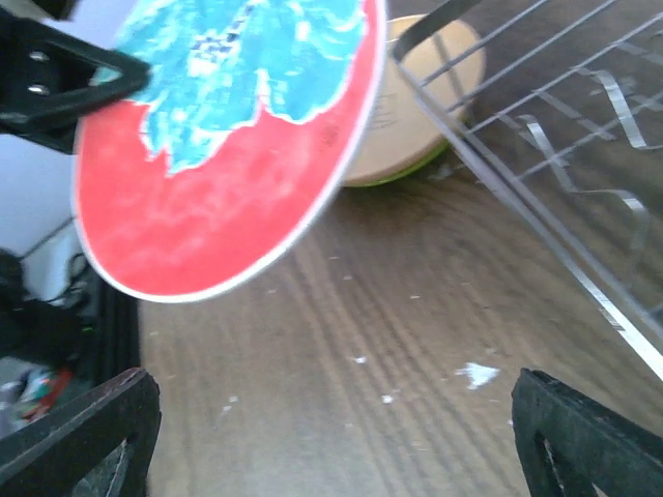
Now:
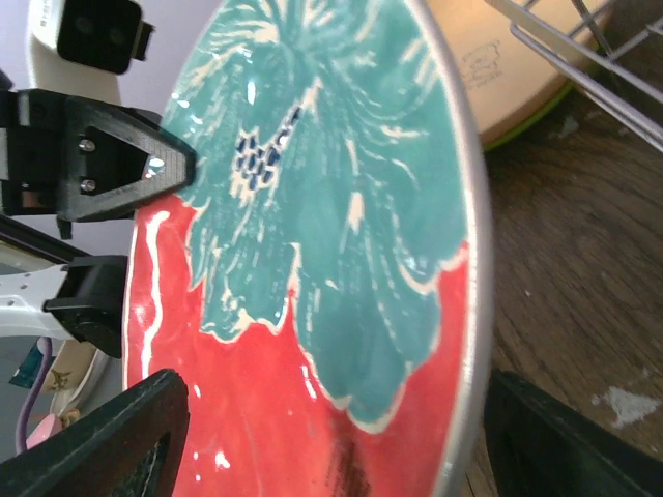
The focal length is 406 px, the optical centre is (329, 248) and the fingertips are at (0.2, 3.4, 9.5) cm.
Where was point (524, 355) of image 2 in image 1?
[412, 343]
